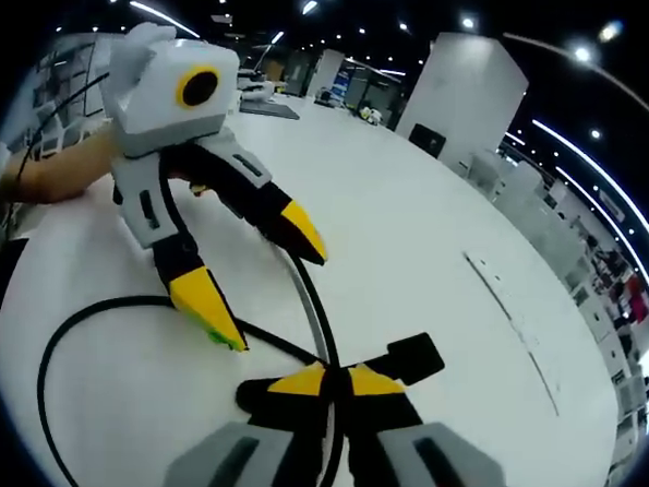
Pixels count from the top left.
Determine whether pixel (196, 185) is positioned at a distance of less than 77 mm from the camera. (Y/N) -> N
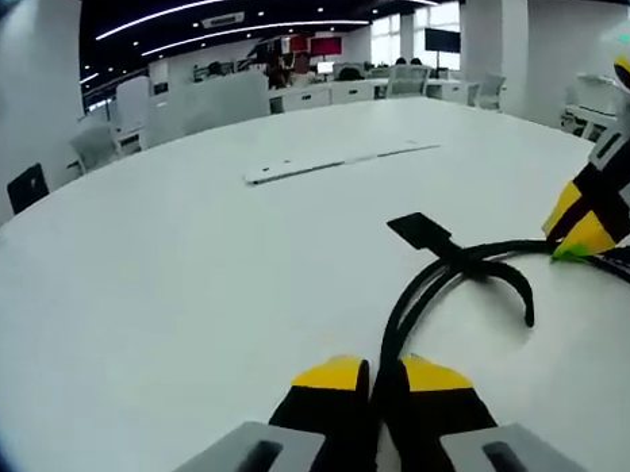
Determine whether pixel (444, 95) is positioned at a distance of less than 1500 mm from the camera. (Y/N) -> N
